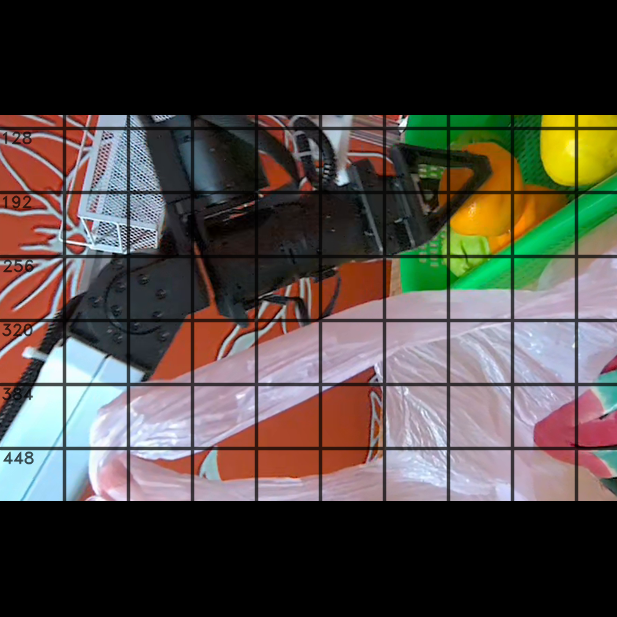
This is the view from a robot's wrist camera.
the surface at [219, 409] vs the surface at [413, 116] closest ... the surface at [219, 409]
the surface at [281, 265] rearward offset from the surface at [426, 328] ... 19.2 cm
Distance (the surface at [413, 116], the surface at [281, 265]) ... 29.3 cm
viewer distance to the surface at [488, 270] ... 36.7 cm
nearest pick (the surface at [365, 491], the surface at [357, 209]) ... the surface at [365, 491]
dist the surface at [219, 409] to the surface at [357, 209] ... 23.1 cm
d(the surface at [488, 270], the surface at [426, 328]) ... 20.2 cm
